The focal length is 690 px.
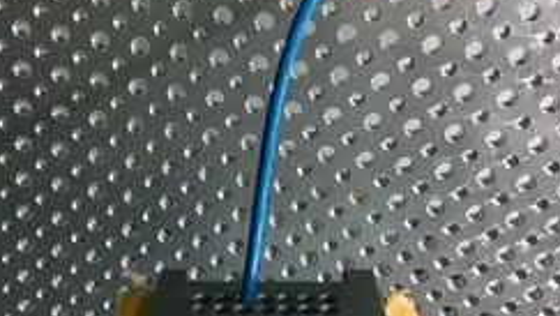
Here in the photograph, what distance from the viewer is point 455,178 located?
356 mm

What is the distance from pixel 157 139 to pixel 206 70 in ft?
0.148

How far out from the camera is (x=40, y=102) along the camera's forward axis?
0.361 meters

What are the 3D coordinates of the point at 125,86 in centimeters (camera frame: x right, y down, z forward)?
(-7.8, -3.6, 35.4)

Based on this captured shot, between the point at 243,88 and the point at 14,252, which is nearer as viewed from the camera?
the point at 243,88

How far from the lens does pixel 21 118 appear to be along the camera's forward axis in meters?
0.364

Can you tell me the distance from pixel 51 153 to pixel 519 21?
242mm

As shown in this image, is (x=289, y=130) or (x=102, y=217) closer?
(x=289, y=130)

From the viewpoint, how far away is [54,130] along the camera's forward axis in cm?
36.5

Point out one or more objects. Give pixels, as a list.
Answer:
- blue cable (268, 158)

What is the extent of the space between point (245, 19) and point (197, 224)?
0.367 ft

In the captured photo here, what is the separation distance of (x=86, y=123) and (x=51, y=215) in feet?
0.193

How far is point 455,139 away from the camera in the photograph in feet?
1.149

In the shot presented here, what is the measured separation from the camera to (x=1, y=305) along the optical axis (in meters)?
0.401

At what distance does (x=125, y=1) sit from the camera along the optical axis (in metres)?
0.342

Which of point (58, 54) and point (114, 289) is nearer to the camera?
point (58, 54)

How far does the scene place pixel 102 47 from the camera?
0.349 meters

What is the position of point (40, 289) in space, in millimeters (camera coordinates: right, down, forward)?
(-140, 76, 395)
